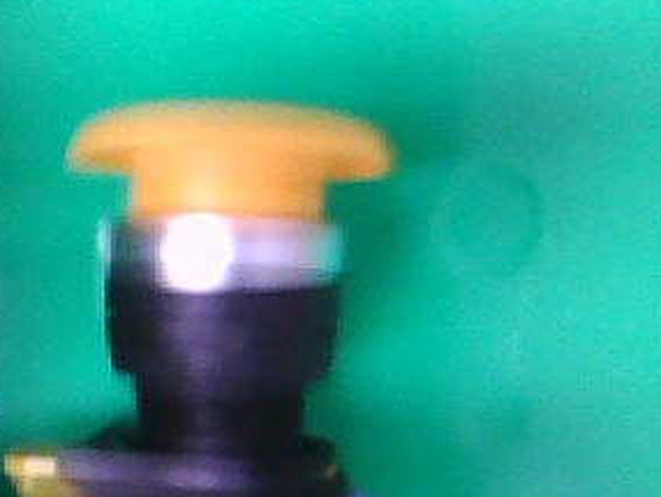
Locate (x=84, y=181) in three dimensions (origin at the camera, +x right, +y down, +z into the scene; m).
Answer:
(-0.034, -0.009, 0.155)

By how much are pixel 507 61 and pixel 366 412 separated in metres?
0.055

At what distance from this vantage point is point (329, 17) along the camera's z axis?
16.3 cm

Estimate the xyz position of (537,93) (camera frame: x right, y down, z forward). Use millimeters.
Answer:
(30, -22, 171)

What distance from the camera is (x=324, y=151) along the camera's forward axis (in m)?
0.135

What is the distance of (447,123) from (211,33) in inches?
1.42

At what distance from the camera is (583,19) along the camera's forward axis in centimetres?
17.3

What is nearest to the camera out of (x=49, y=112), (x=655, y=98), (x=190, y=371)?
(x=190, y=371)

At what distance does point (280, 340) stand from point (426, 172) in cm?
4.5

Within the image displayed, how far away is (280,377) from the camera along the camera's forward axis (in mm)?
133

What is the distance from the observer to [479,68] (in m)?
0.169

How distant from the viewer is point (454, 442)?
0.556 feet

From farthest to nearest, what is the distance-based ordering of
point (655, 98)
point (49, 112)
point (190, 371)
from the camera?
1. point (655, 98)
2. point (49, 112)
3. point (190, 371)

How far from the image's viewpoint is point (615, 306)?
0.176 metres

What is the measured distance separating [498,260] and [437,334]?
0.046 feet

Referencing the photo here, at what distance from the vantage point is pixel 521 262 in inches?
6.76

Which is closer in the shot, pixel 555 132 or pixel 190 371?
pixel 190 371

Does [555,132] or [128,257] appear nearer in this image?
[128,257]

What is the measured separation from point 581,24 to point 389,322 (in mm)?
51

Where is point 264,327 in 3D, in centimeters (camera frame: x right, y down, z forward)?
(-0.8, 0.9, 13.0)

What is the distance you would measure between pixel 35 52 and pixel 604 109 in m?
0.083

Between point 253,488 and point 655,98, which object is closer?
point 253,488

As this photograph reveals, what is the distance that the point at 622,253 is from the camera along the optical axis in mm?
176
